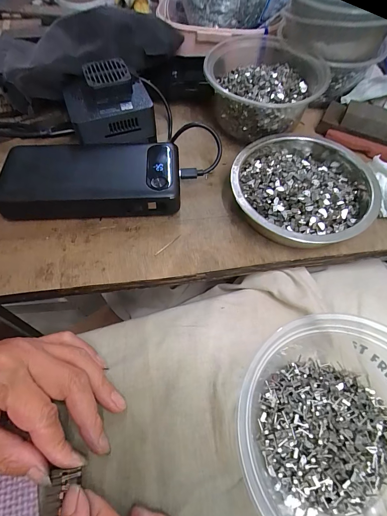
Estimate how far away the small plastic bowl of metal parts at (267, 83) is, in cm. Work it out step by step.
Endpoints: (204, 75), (331, 75)
Actual size ≈ 12.9 cm
Size in pixels = 331 - 204 = 127 px
Focal length ≈ 300 px
Distance from the camera = focal length × actual size / size in pixels = 300 × 12.9 / 127 = 30.5 cm
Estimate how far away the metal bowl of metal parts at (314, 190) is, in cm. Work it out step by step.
Endpoints: (231, 192), (381, 193)
Actual size ≈ 13.1 cm
Size in pixels = √((381 - 231)² + (193 - 192)²) = 150 px
Distance from the camera = focal length × actual size / size in pixels = 300 × 13.1 / 150 = 26.2 cm
